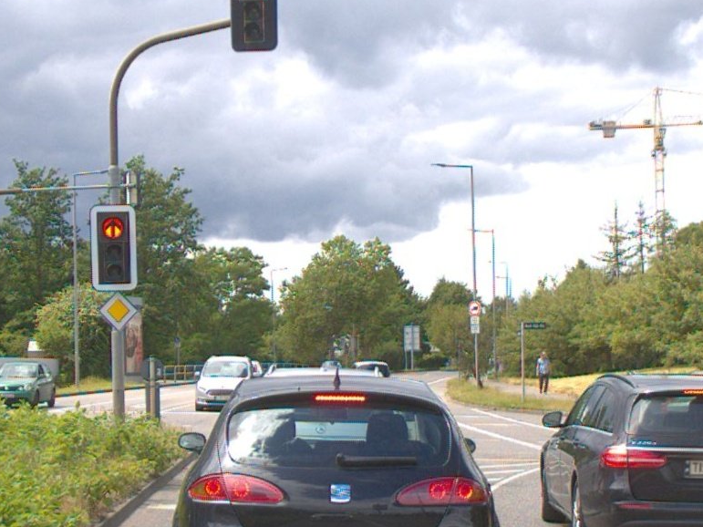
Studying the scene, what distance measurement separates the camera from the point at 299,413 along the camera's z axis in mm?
8922

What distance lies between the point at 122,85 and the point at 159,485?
6.15m

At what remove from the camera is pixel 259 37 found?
66.5 feet

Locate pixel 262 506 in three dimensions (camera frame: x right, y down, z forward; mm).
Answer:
(-442, 1141, 7204)

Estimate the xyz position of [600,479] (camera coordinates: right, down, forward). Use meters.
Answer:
(1.91, 1.58, 11.29)

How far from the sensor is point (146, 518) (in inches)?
566

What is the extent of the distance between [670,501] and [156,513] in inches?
237

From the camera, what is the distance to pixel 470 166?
228ft

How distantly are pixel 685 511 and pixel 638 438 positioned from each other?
0.63 meters

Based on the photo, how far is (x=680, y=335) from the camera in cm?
5700

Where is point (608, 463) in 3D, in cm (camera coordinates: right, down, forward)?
(194, 144, 1110)

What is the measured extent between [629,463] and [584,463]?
3.34ft

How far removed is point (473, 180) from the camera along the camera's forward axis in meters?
69.6

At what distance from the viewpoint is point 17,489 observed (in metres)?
10.6

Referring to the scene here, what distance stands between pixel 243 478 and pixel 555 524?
7.77 m

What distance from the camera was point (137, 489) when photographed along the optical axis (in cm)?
1610

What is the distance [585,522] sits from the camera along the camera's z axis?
12023mm
